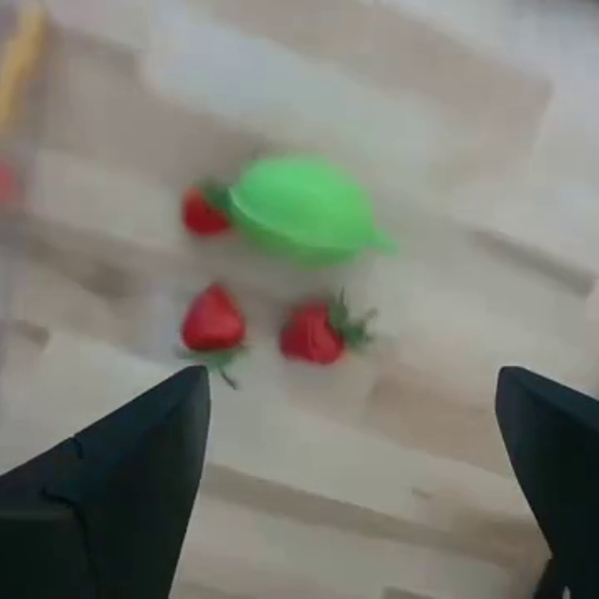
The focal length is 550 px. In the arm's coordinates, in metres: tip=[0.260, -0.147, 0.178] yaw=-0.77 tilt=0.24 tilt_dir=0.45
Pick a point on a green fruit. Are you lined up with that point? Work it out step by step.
Green fruit: pixel (300, 207)
Going straight down, the gripper lands at: (307, 286)
Error right in the image ≈ -0.006 m
Error up in the image ≈ 0.041 m
Image right, in the arm's axes = (cos(yaw), sin(yaw)) = (cos(-0.77), sin(-0.77)) = (0.718, -0.696)
Image up, in the arm's axes = (-sin(yaw), cos(yaw)) = (0.696, 0.718)
Move = error right · image right + error up · image up = -0.006 · (0.718, -0.696) + 0.041 · (0.696, 0.718) = (0.024, 0.034) m
Goal = tip + move = (0.260, -0.147) + (0.024, 0.034) = (0.284, -0.113) m
Length of the move = √(0.024² + 0.034²) = 0.042 m
Lined up (within 0.02 m)? 0.042 ≥ 0.02, so no
